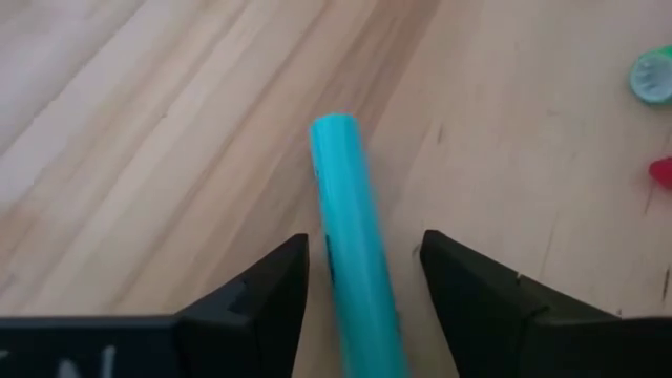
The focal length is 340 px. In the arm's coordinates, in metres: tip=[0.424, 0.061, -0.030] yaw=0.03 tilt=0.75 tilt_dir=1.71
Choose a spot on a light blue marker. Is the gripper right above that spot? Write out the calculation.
Light blue marker: pixel (352, 236)
Going straight down, the gripper lands at: (370, 251)
Offset right in the image: about -0.003 m
Offset up in the image: about -0.006 m (measured parallel to the ground, though from here the point appears above the landing spot)
Image right, in the arm's axes = (cos(yaw), sin(yaw)) = (cos(0.03), sin(0.03)) = (1.000, 0.030)
Image up, in the arm's axes = (-sin(yaw), cos(yaw)) = (-0.030, 1.000)
Move = offset right * image right + offset up * image up = -0.003 * (1.000, 0.030) + (-0.006) * (-0.030, 1.000) = (-0.003, -0.006) m
Target = tip + move = (0.424, 0.061) + (-0.003, -0.006) = (0.421, 0.055) m
Distance to move = sqrt((-0.003)^2 + (-0.006)^2) = 0.007 m
Lined up (within 0.02 m)? 0.007 < 0.02, so yes
